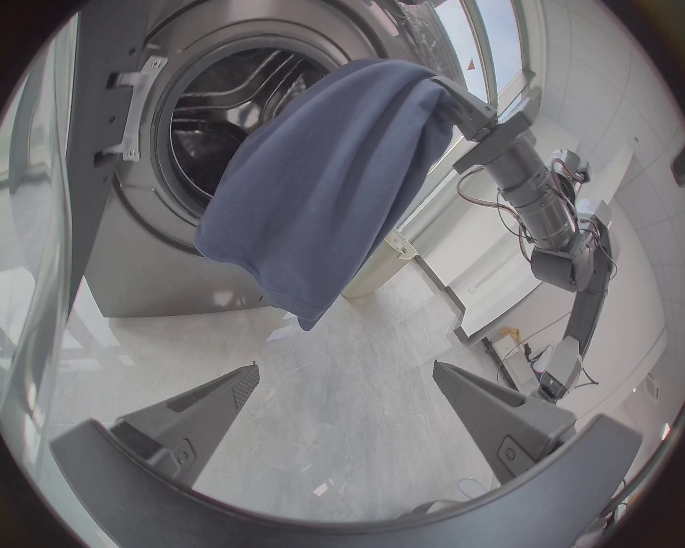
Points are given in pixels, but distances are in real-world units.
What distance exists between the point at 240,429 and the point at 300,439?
0.156 meters

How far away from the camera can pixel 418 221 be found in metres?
2.027

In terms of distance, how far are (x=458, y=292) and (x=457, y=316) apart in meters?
0.375

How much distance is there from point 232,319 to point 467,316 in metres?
2.131

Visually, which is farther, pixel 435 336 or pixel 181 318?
pixel 435 336

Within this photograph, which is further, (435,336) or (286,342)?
(435,336)

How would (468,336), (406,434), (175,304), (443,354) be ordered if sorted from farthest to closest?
(468,336)
(443,354)
(406,434)
(175,304)

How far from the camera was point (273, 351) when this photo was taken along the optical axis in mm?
509

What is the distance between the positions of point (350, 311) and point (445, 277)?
189.0 centimetres

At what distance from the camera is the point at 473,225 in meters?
1.911

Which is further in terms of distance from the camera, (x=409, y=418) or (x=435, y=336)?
(x=435, y=336)

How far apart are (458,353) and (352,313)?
1180mm

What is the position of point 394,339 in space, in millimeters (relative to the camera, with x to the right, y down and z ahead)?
(275, 346, 923)

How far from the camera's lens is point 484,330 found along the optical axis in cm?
141.5

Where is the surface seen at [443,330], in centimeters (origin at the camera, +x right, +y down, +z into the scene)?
(87.5, 49.2, 144.3)

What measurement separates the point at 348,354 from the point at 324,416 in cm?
26.1

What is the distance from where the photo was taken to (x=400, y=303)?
1263 millimetres

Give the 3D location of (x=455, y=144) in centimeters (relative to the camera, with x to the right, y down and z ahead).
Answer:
(117.3, -133.6, 148.8)

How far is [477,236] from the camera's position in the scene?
1.916 meters

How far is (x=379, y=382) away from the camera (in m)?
0.667

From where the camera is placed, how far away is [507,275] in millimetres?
1785

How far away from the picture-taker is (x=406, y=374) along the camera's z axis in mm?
791

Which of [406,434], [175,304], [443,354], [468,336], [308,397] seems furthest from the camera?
[468,336]
